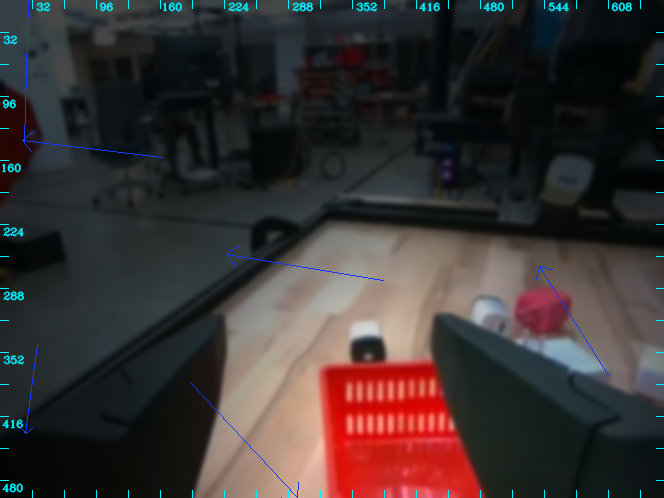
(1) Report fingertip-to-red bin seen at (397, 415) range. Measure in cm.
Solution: Around 22.6 cm
